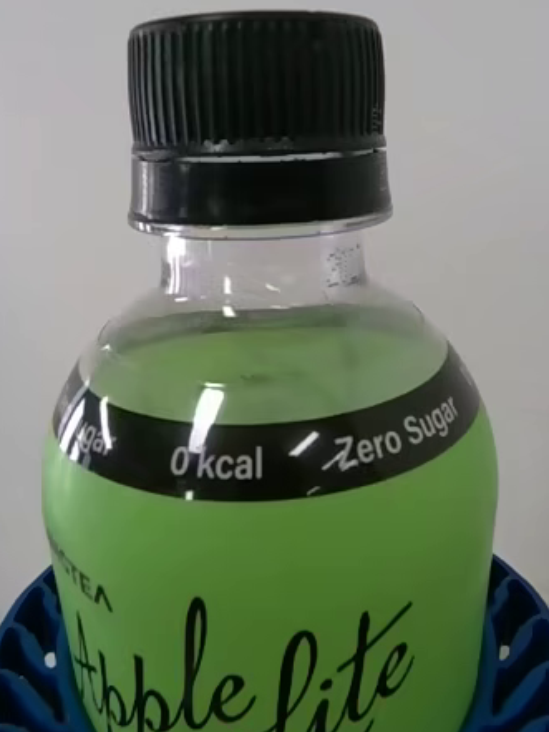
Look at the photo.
1. Depth estimate for the spot at (37, 289), please.
(1) 0.197 m
(2) 0.399 m
(3) 0.280 m
(2) 0.399 m
2. depth of the spot at (430, 279)
(1) 0.140 m
(2) 0.046 m
(3) 0.244 m
(4) 0.080 m
(3) 0.244 m
3. Which is at less depth: the spot at (22, 136) or the spot at (478, 296)?
(1) the spot at (22, 136)
(2) the spot at (478, 296)
(2) the spot at (478, 296)
4. Please give distance of the spot at (22, 136) from the spot at (29, 527).
(1) 0.352 m
(2) 0.160 m
(3) 0.237 m
(1) 0.352 m
5. Work out how far the spot at (29, 527) is from the camera's viewpoint.
(1) 0.567 m
(2) 2.443 m
(3) 1.177 m
(1) 0.567 m
6. How far is it from the spot at (478, 296) over to the spot at (430, 279)?
(1) 0.019 m
(2) 0.035 m
(1) 0.019 m
